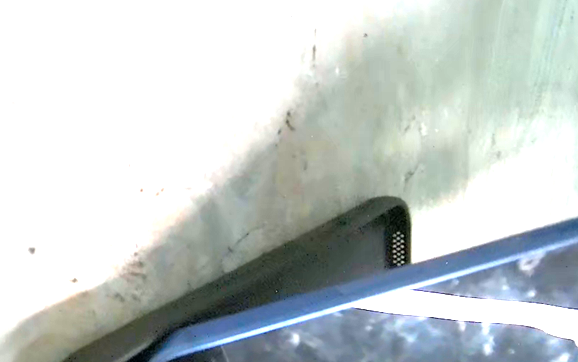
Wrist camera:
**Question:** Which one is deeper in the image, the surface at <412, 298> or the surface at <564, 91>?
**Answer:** surface at <564, 91>

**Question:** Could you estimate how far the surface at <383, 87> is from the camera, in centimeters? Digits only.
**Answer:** 18.9

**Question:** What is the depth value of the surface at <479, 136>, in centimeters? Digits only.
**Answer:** 27.5

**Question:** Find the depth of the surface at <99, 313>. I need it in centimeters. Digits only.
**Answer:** 8.9

